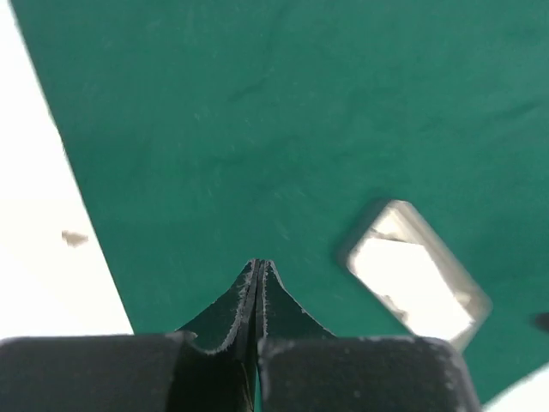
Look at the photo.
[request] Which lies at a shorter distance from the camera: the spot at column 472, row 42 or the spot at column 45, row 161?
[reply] The spot at column 45, row 161 is closest.
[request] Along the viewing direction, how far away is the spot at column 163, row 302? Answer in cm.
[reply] It's about 27.2 cm away.
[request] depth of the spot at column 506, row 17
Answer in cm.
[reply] About 38.1 cm.
